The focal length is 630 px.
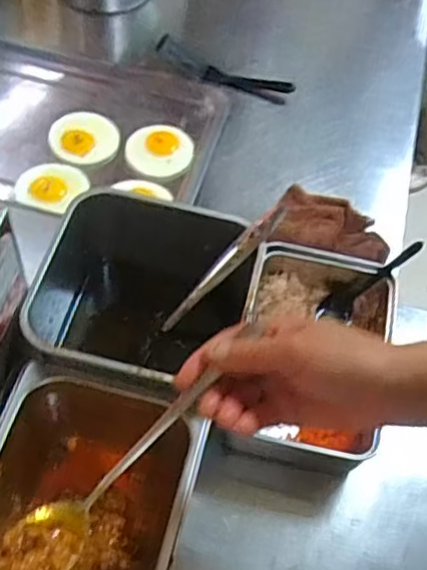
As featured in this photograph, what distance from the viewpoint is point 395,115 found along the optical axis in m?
0.937

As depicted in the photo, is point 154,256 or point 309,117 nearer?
point 154,256

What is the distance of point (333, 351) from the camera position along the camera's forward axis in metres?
0.361

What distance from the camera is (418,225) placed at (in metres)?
1.919

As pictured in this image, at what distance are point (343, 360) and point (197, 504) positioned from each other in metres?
0.256

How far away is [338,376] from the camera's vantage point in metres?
0.356

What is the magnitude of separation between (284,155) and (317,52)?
211 mm

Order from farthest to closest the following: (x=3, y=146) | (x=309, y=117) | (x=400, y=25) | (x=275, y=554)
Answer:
(x=400, y=25)
(x=309, y=117)
(x=3, y=146)
(x=275, y=554)

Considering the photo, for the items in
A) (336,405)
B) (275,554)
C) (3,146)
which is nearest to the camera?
(336,405)

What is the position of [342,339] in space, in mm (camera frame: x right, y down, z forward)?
(75, 32, 368)

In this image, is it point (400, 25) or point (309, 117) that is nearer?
point (309, 117)

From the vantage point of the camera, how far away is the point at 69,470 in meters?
0.541

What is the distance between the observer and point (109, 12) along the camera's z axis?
3.337ft

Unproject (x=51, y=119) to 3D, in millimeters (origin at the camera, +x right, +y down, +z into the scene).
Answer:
(-214, -213, 879)

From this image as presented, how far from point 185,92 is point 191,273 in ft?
1.141

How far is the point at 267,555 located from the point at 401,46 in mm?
786

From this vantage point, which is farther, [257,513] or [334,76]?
[334,76]

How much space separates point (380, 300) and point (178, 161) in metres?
0.333

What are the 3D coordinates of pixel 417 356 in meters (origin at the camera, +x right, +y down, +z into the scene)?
(0.117, 0.042, 0.364)

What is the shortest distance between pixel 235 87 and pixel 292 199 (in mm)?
218

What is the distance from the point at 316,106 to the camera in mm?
931

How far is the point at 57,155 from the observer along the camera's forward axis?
0.832m

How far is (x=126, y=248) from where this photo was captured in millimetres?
644
